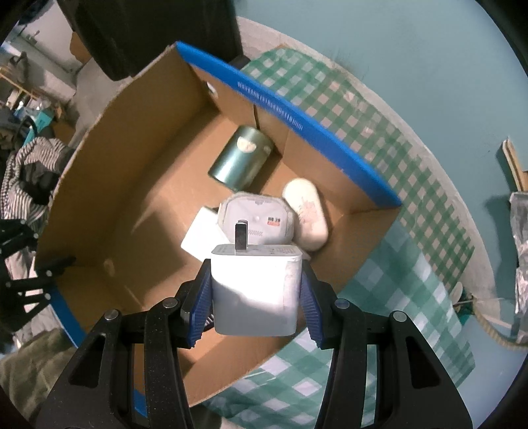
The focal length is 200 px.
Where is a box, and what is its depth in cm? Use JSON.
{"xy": [109, 184], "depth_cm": 18.8}
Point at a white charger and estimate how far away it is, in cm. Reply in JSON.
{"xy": [255, 290], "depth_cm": 9.9}
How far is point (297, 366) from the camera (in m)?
0.201
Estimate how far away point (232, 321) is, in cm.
10.0
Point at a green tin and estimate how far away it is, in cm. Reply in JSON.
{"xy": [240, 158], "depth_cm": 17.8}
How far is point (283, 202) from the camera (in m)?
0.176
